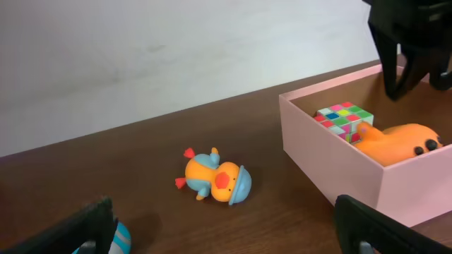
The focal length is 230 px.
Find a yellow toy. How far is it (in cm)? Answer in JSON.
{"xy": [223, 179], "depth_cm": 29.2}
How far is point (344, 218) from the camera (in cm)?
8.8
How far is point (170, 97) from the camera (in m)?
0.604
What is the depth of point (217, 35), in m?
0.556
